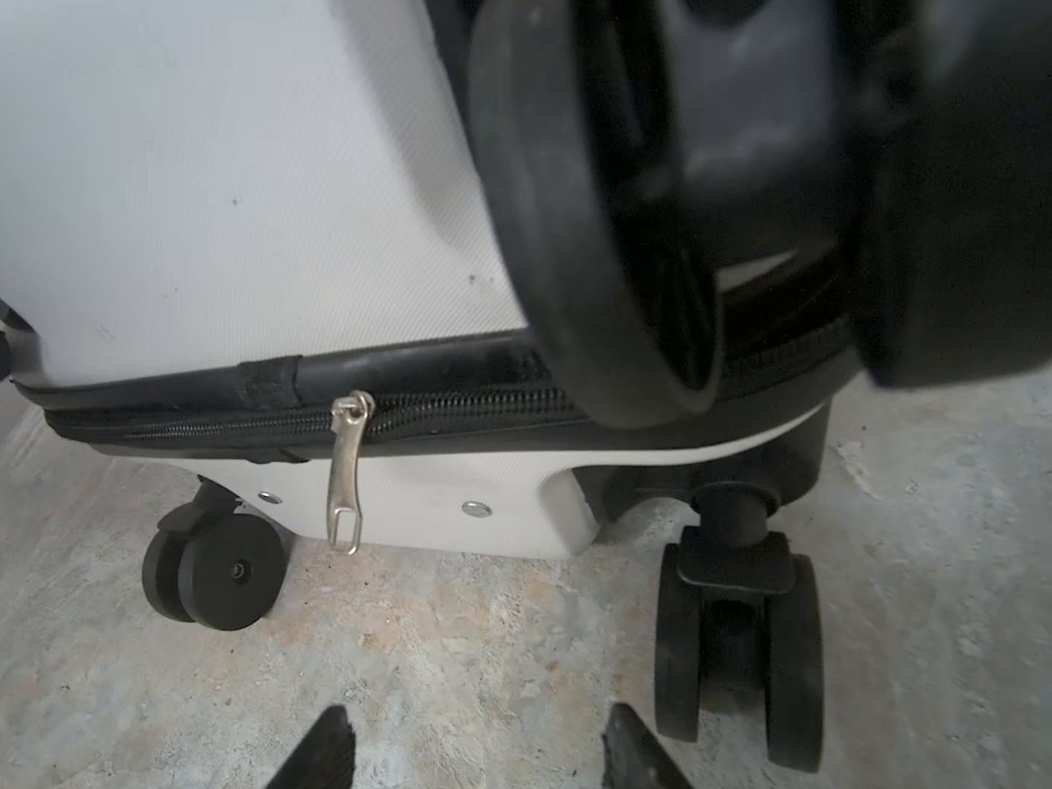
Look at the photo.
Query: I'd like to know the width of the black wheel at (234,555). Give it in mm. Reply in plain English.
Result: Maybe 56 mm.
